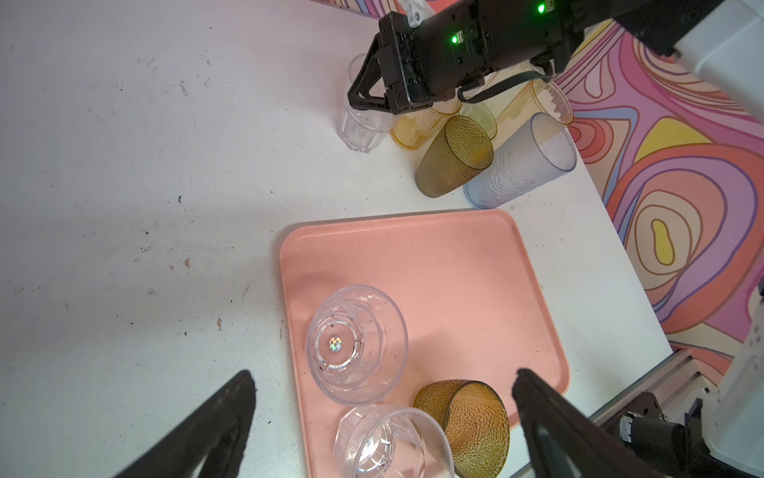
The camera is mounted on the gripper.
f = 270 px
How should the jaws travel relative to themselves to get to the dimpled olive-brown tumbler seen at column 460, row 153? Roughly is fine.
right 10 cm, up 2 cm and forward 30 cm

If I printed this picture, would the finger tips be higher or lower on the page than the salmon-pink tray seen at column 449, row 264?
lower

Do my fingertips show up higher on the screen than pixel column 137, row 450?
yes

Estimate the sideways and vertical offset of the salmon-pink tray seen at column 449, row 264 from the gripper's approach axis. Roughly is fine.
right 9 cm and down 12 cm

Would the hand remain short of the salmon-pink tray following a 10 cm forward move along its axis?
yes

